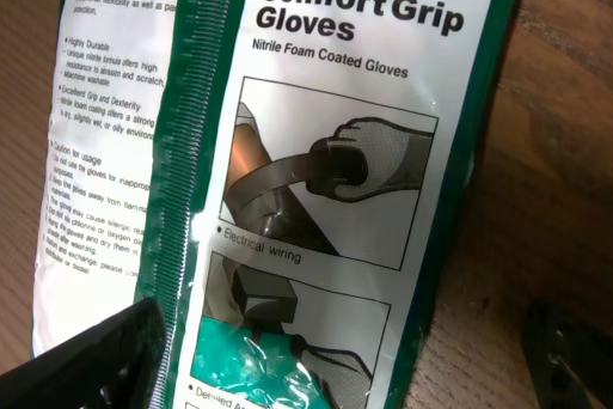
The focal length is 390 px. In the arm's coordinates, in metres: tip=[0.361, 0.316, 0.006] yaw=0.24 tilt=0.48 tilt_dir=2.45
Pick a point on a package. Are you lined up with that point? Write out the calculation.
Package: at (269, 103)
Going straight down, the gripper lands at: (346, 325)
Gap right in the image ≈ -0.020 m
Gap up in the image ≈ 0.057 m
Image right, in the arm's axes = (cos(yaw), sin(yaw)) = (cos(0.24), sin(0.24)) = (0.971, 0.238)
Image up, in the arm's axes = (-sin(yaw), cos(yaw)) = (-0.238, 0.971)
Move = gap right × image right + gap up × image up = -0.020 × (0.971, 0.238) + 0.057 × (-0.238, 0.971) = (-0.033, 0.051) m
New position = tip + move = (0.361, 0.316) + (-0.033, 0.051) = (0.328, 0.367) m
Length of the move = √((-0.033)² + 0.051²) = 0.061 m
Lined up (within 0.02 m)? 0.061 ≥ 0.02, so no
